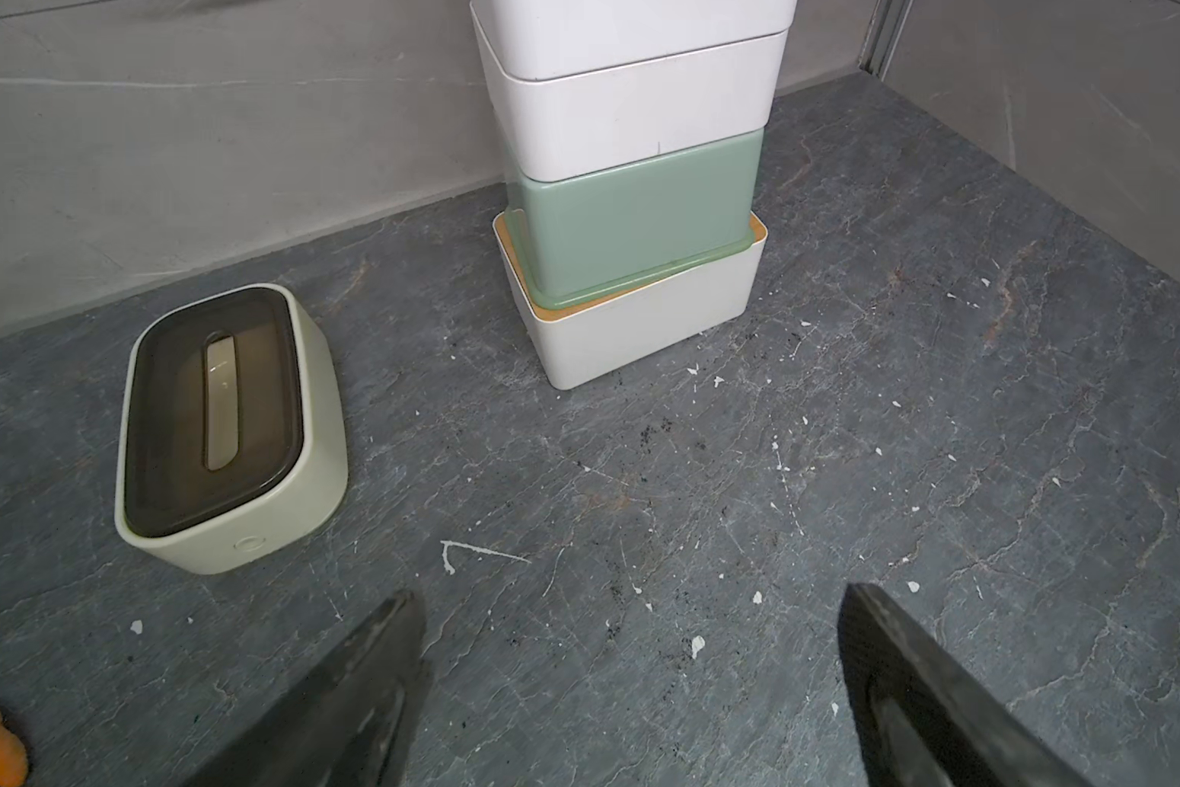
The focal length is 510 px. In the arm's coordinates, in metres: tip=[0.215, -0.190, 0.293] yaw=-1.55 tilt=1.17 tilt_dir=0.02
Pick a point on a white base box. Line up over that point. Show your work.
White base box: pixel (642, 326)
Going straight down, the gripper lands at: (635, 745)
Offset right in the picture: about 0.007 m
Offset up in the picture: about 0.265 m
Picture right, in the arm's axes = (cos(yaw), sin(yaw)) = (cos(-1.55), sin(-1.55)) = (0.021, -1.000)
Picture up, in the arm's axes = (-sin(yaw), cos(yaw)) = (1.000, 0.021)
Move = offset right * picture right + offset up * picture up = 0.007 * (0.021, -1.000) + 0.265 * (1.000, 0.021) = (0.265, -0.001) m
New position = tip + move = (0.215, -0.190) + (0.265, -0.001) = (0.480, -0.191) m
Length of the move = sqrt(0.265^2 + (-0.001)^2) = 0.265 m
Already lined up (within 0.02 m)? 0.265 >= 0.02, so no
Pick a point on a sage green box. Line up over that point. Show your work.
Sage green box: pixel (634, 215)
Going straight down, the gripper lands at: (635, 745)
Offset right in the picture: about 0.000 m
Offset up in the picture: about 0.268 m
Picture right, in the arm's axes = (cos(yaw), sin(yaw)) = (cos(-1.55), sin(-1.55)) = (0.021, -1.000)
Picture up, in the arm's axes = (-sin(yaw), cos(yaw)) = (1.000, 0.021)
Move = offset right * picture right + offset up * picture up = 0.000 * (0.021, -1.000) + 0.268 * (1.000, 0.021) = (0.268, 0.006) m
New position = tip + move = (0.215, -0.190) + (0.268, 0.006) = (0.483, -0.184) m
Length of the move = sqrt(0.268^2 + 0.006^2) = 0.268 m
Already lined up (within 0.02 m)? 0.268 >= 0.02, so no
